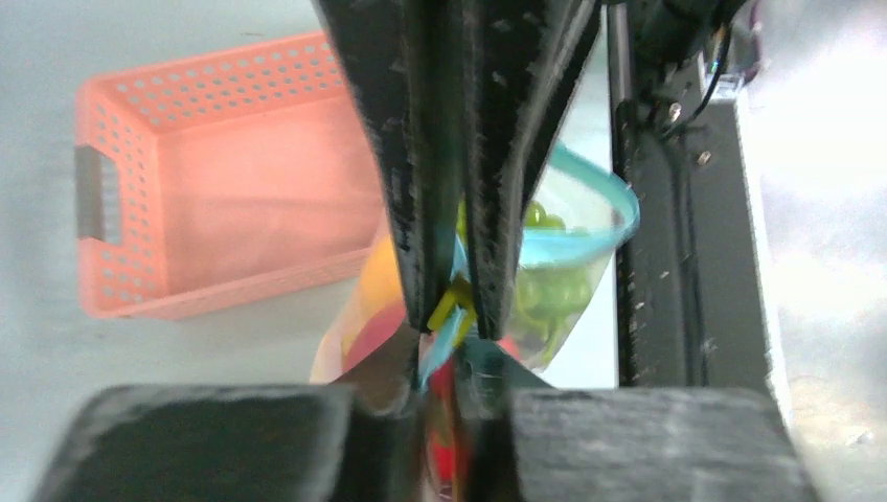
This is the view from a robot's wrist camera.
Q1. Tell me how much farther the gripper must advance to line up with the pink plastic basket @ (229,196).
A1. about 9.3 inches

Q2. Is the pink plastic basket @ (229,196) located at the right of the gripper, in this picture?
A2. no

